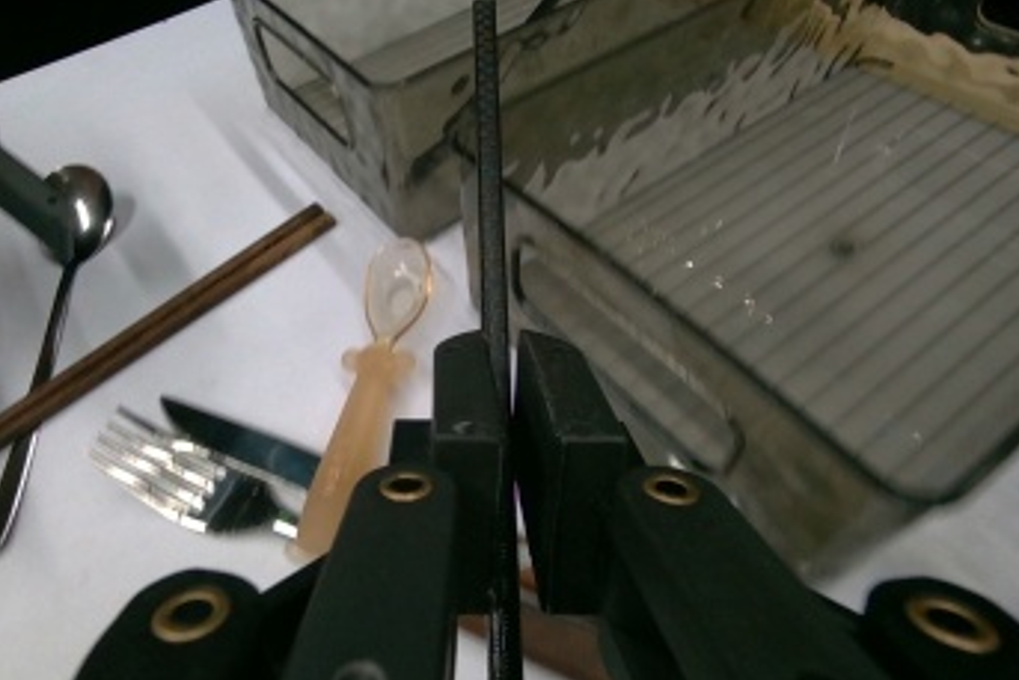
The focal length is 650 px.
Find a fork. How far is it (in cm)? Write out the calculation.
Position in the image: (212, 491)
Opposite edges: (178, 523), (211, 450)
Size in pixels = √((211 − 178)² + (523 − 450)²) = 80 px
Real size ≈ 2.6 cm
Depth = focal length × real size ÷ size in pixels = 650 × 2.6 ÷ 80 = 21.1 cm
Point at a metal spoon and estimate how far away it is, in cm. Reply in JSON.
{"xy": [81, 182], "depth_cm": 29.7}
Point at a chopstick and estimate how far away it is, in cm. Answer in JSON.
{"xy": [280, 242], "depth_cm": 28.5}
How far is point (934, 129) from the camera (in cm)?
28.5
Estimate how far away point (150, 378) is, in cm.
25.1
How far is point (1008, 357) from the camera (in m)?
0.211
